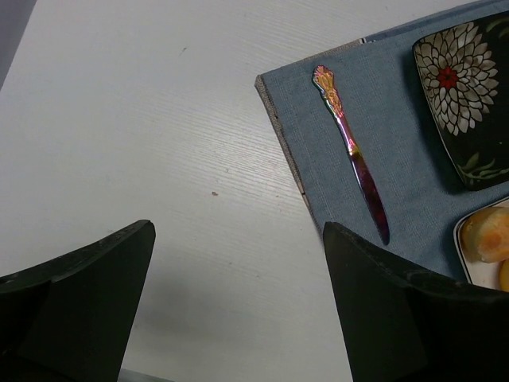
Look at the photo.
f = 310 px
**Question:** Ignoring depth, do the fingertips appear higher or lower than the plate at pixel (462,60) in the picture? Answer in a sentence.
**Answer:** The fingertips are lower in the picture.

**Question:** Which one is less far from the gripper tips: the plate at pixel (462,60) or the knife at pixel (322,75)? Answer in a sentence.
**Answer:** Among the plate at pixel (462,60) and the knife at pixel (322,75), the end effector's fingertips are closer to the knife.

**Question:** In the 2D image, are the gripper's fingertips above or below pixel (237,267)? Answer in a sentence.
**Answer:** The gripper's fingertips appear above pixel (237,267) in the 2D image.

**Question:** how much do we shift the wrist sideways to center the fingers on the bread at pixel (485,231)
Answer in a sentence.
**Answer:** The left-right offset of the bread at pixel (485,231) with respect to the end effector is 25.4 cm right.

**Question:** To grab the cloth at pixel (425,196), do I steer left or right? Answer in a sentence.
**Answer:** The cloth at pixel (425,196) is positioned to the gripper's right.

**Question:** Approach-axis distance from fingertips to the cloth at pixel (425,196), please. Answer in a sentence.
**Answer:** The along-axis distance from the fingertips to the cloth at pixel (425,196) works out to 15.5 cm.

